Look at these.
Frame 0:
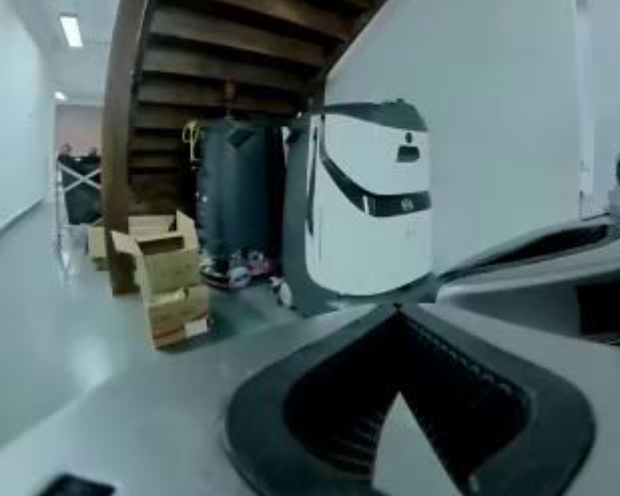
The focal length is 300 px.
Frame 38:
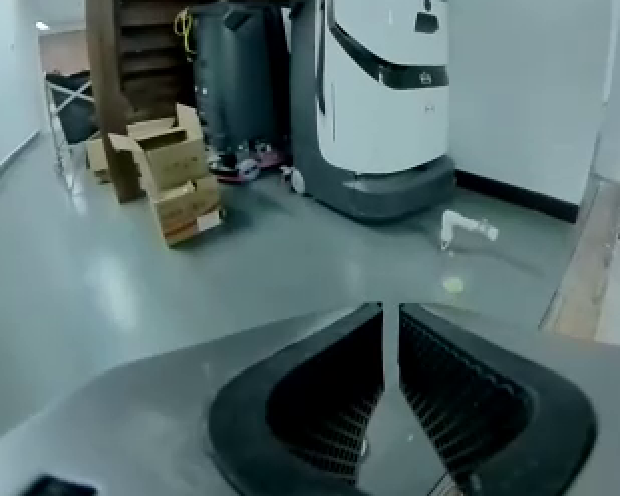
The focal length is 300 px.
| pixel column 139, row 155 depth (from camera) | 125.3 cm. |
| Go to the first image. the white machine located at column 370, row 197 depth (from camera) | 120.2 cm. |
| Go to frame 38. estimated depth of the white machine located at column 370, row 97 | 99.2 cm. |
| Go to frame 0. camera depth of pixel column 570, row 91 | 81.8 cm. |
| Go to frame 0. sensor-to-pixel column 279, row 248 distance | 205.0 cm. |
